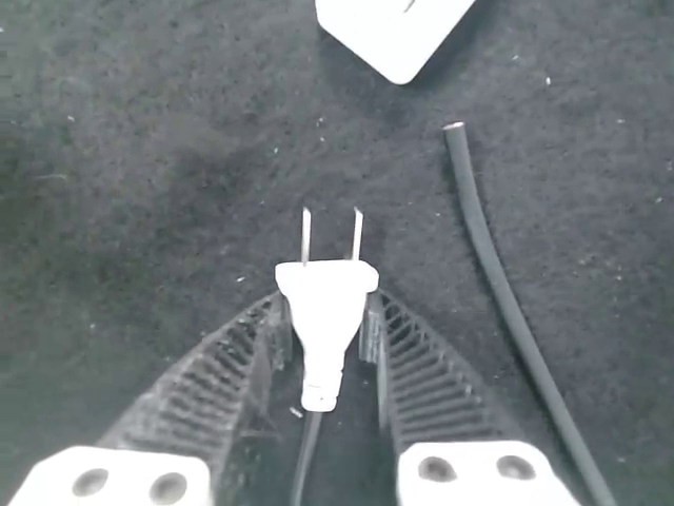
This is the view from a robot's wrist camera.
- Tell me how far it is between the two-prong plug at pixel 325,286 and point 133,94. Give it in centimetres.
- 7.3 centimetres
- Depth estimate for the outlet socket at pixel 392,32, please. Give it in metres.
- 0.109 metres
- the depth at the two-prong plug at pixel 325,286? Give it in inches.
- 4.7 inches
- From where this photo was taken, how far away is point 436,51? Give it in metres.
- 0.123 metres
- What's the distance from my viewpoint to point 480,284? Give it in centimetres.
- 12.7 centimetres
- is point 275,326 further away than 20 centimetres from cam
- Nope
